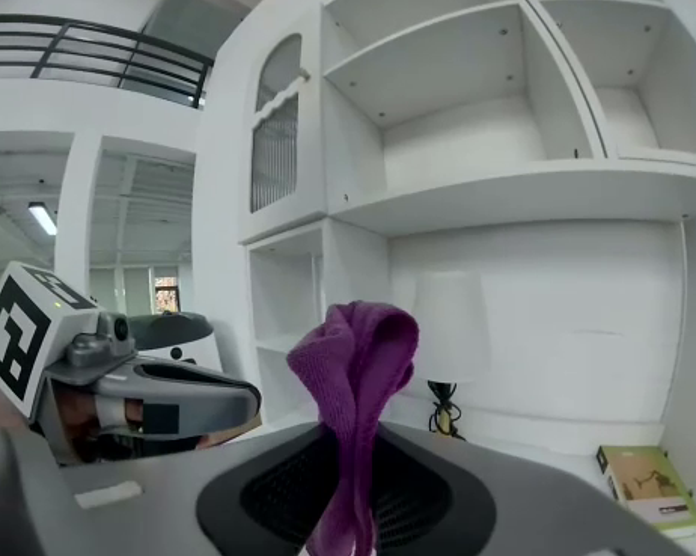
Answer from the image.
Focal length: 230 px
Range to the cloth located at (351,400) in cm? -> 8.7 centimetres
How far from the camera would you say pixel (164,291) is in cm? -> 520.5 centimetres
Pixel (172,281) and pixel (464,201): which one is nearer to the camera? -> Pixel (464,201)
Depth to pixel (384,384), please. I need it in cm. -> 9.1 centimetres
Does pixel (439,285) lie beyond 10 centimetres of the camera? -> Yes
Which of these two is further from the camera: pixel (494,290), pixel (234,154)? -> Pixel (234,154)
